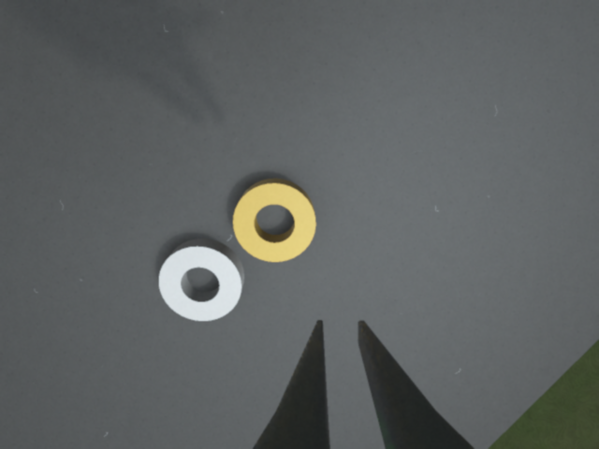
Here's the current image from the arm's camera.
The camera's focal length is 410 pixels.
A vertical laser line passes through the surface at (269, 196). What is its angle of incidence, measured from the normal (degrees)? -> 0
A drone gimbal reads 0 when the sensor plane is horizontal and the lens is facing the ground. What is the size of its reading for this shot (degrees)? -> 18
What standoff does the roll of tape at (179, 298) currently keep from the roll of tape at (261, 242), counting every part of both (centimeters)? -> 1.5
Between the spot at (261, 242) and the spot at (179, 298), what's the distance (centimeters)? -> 8.6
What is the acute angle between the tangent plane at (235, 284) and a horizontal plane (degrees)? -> 1
